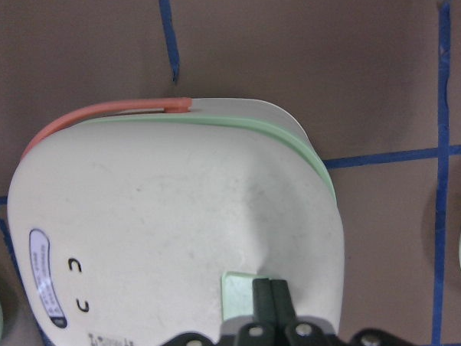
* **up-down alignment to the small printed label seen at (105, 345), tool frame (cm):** down: 5
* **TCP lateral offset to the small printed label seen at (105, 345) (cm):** left: 9
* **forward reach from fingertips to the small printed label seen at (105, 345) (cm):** 4
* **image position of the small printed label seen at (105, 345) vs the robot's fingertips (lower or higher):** lower
